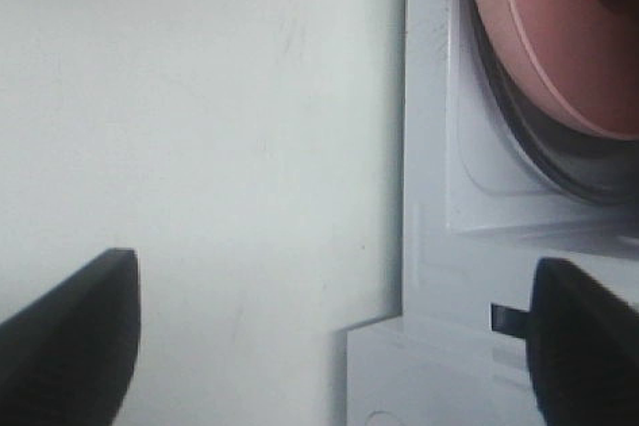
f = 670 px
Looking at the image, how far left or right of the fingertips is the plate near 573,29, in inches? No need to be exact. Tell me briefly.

For the plate near 573,29: 5 in to the right.

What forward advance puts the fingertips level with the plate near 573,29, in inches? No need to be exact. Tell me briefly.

Approx. 9 in.

